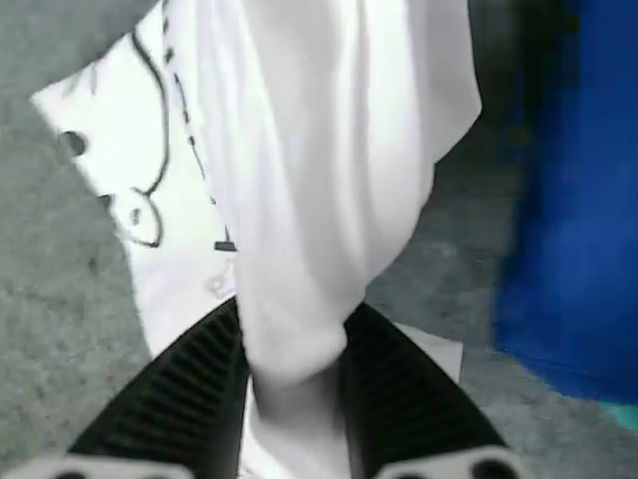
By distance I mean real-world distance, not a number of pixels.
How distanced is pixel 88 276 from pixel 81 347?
38 millimetres

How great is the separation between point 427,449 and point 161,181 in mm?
161

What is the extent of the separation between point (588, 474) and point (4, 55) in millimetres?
309

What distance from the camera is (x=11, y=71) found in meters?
0.217

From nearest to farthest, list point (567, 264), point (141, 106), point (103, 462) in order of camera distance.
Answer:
point (103, 462)
point (567, 264)
point (141, 106)

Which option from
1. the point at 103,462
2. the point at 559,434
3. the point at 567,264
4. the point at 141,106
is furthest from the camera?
the point at 559,434

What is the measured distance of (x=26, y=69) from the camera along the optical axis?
0.216 metres

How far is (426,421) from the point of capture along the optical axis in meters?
0.089

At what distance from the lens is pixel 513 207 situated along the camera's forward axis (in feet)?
0.672

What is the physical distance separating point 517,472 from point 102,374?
22.9cm

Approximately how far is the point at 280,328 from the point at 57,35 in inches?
6.49

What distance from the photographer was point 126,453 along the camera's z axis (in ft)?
0.265

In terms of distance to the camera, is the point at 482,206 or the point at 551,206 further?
the point at 482,206

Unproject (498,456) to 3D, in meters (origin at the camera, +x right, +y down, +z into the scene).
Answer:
(0.026, 0.032, 0.078)

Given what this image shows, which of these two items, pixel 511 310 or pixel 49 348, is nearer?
pixel 511 310

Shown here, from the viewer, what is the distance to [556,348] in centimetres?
16.6

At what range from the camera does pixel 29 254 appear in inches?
9.62

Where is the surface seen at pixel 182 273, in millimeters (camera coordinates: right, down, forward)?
(-56, 14, 221)

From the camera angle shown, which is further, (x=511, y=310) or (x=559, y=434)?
(x=559, y=434)

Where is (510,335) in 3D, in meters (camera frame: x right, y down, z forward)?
(0.063, 0.032, 0.174)

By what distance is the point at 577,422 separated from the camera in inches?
9.16

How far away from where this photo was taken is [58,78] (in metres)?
0.215
